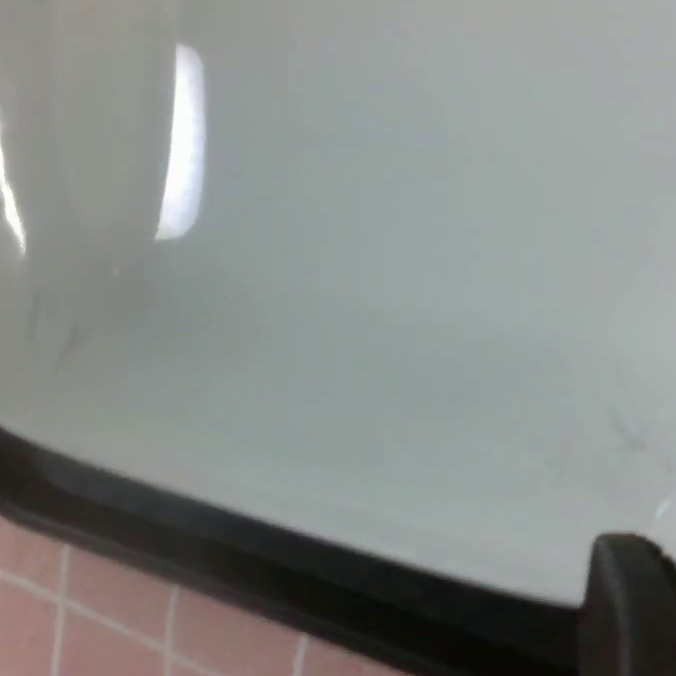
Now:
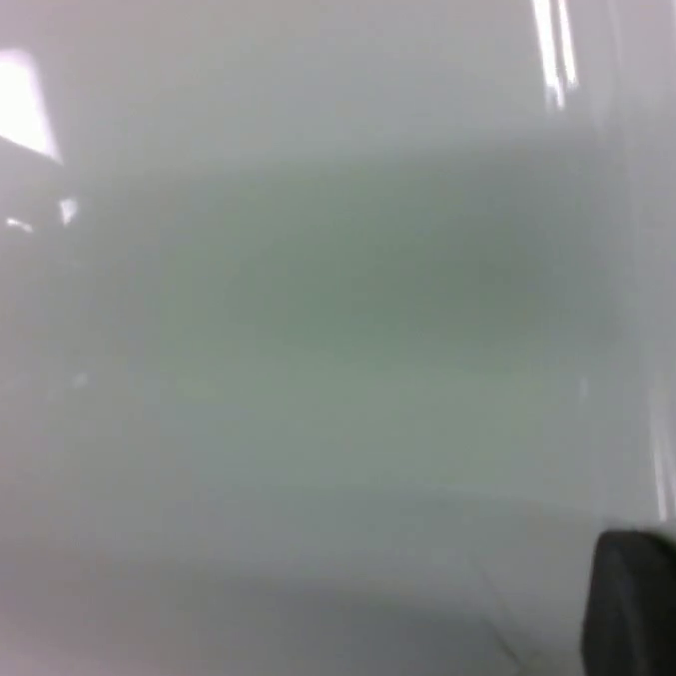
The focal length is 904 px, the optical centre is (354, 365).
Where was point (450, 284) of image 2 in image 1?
out of view
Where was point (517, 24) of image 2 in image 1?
out of view
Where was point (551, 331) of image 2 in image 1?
out of view
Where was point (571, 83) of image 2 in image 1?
out of view
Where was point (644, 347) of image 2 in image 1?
out of view
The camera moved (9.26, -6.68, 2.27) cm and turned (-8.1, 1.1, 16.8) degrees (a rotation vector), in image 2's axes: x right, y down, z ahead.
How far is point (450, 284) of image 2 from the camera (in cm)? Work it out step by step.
Same point in image 1: out of view, so can't triangulate
Depth ~ 14.9 cm
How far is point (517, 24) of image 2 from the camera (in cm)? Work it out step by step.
Same point in image 1: out of view, so can't triangulate
Depth ~ 13.0 cm
